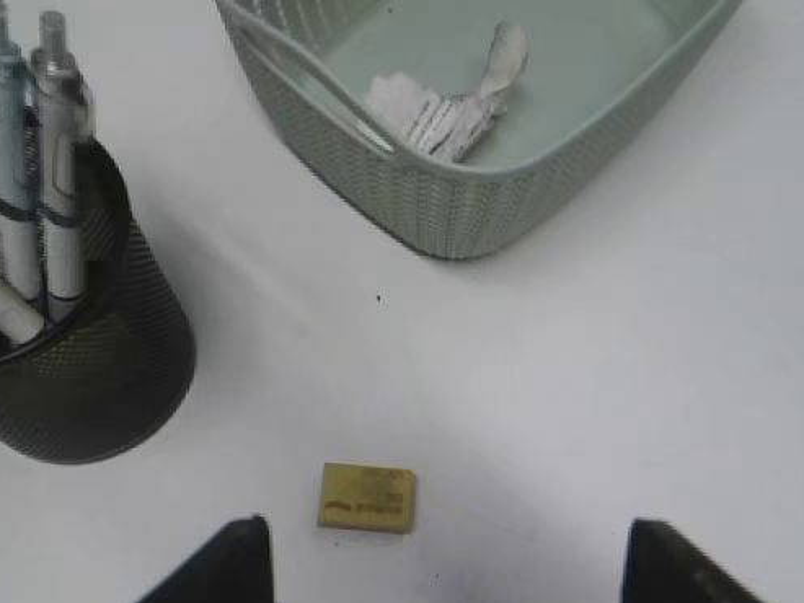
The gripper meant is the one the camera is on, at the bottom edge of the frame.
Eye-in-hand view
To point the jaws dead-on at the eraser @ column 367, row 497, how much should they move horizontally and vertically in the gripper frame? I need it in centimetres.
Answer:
Left by 2.6 cm and down by 7.1 cm
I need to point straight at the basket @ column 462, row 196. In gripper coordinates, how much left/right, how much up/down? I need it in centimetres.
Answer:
Right by 0.7 cm and up by 3.3 cm
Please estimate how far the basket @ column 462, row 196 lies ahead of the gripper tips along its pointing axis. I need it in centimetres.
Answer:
Around 15.8 cm
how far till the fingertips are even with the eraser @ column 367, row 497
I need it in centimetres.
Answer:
Around 14.8 cm
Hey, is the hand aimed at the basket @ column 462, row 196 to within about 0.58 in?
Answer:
No
